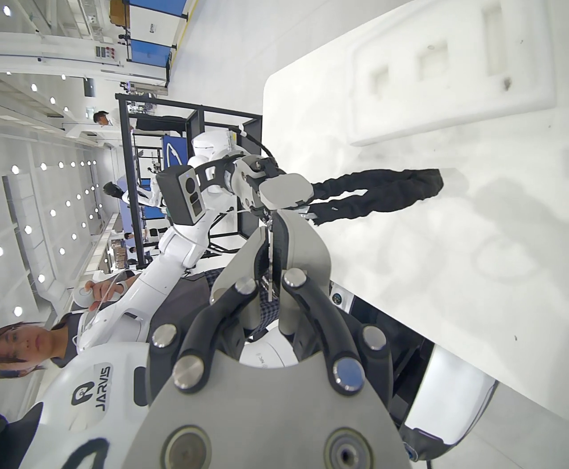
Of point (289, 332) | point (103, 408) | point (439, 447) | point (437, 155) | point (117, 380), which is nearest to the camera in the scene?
point (289, 332)

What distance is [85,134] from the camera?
510.8 centimetres

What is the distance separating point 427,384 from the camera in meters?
0.667

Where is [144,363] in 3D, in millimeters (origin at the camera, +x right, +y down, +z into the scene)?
(-243, 223, 352)

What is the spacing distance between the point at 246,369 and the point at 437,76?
0.444 m

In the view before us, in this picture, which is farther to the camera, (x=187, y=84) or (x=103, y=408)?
(x=187, y=84)

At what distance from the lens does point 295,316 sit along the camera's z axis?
0.089 meters

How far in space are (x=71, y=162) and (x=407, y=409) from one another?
781.2 centimetres

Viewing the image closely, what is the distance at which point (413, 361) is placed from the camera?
0.765 m

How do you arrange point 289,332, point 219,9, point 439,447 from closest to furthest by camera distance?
point 289,332
point 439,447
point 219,9

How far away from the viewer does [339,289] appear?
3.047ft

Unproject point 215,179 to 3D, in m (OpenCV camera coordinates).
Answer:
(-0.104, -0.080, 0.310)

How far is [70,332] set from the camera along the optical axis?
0.700 metres

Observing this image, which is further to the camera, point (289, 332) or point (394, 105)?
point (394, 105)

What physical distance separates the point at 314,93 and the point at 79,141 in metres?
7.445

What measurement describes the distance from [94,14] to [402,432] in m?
7.517

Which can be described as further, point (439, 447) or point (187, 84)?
point (187, 84)

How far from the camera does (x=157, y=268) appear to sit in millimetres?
570

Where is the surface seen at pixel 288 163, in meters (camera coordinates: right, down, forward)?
(0.009, -0.233, 0.695)

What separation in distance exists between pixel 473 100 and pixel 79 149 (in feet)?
25.520

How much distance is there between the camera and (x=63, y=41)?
3424 mm

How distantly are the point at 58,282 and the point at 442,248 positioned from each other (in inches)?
292.80

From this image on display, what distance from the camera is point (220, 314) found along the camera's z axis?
73 mm
